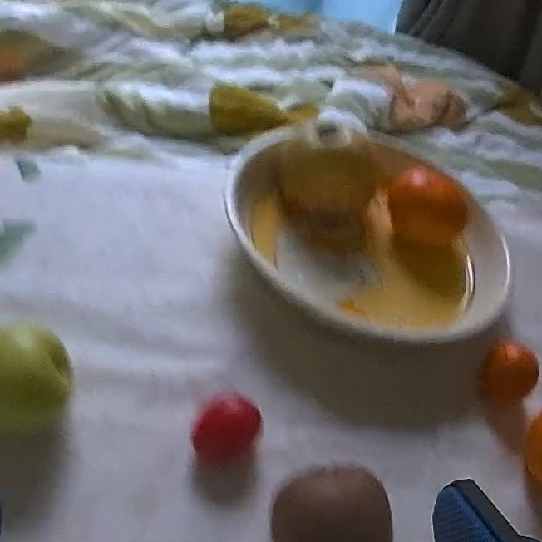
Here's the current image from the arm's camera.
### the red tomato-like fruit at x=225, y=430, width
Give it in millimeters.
29mm.

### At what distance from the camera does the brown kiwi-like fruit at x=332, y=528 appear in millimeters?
192mm.

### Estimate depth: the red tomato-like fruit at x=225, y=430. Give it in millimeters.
232mm.

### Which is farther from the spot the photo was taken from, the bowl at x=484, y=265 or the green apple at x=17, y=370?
The bowl.

